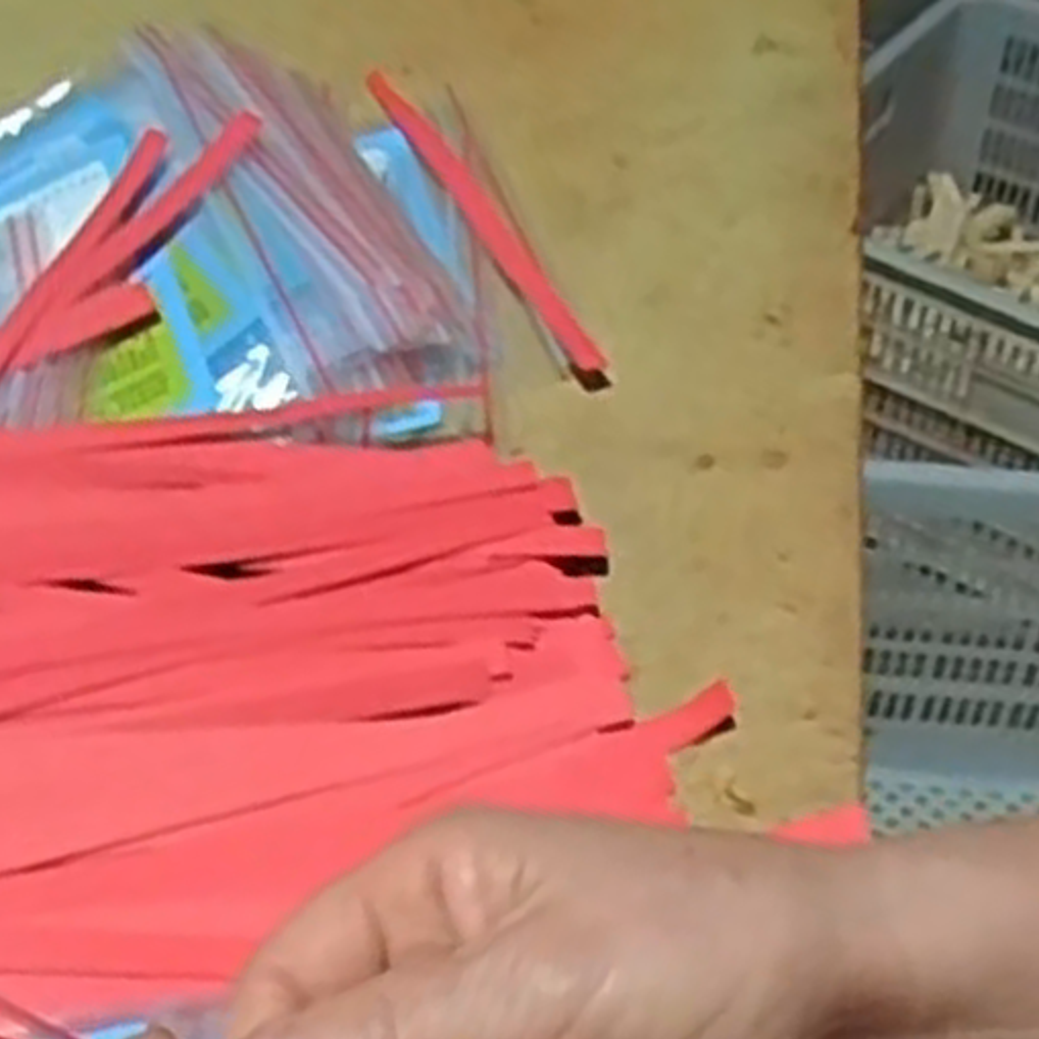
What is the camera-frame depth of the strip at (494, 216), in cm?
58.0
